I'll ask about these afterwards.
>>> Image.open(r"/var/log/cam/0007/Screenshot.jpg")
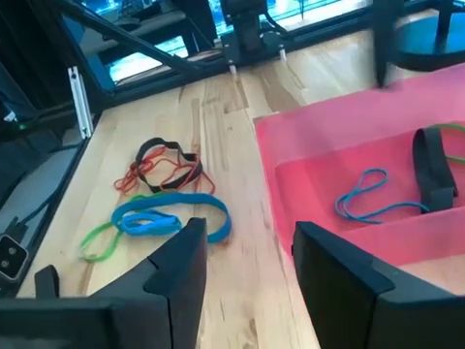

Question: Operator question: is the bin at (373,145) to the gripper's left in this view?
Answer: nope

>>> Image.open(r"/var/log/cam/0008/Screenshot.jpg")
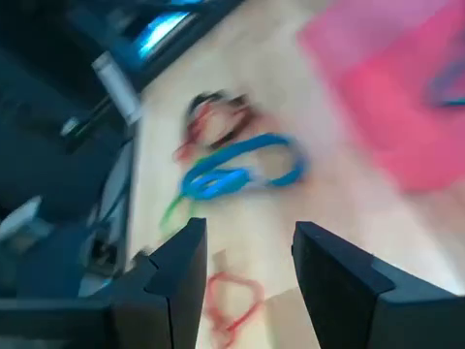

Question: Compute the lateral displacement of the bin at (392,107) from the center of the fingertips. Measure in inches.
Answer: right 5.3 inches

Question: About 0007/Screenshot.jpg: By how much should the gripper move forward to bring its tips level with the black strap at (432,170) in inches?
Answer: 7.4 inches

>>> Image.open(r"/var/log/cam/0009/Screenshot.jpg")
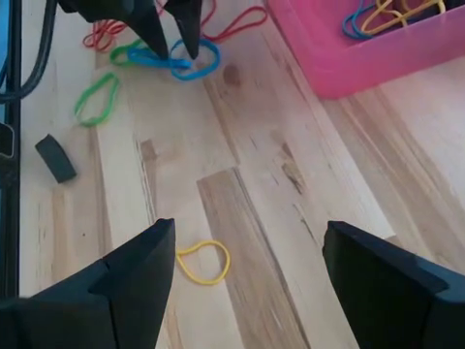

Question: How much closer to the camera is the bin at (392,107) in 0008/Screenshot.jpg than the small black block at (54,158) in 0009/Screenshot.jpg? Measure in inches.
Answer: 1.7 inches

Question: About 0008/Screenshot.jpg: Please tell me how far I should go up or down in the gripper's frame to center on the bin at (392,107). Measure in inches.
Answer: up 0.6 inches

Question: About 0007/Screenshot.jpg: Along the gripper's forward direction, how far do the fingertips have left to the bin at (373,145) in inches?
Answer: 10.7 inches

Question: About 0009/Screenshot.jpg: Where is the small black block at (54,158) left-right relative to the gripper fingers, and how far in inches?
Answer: left 7.1 inches

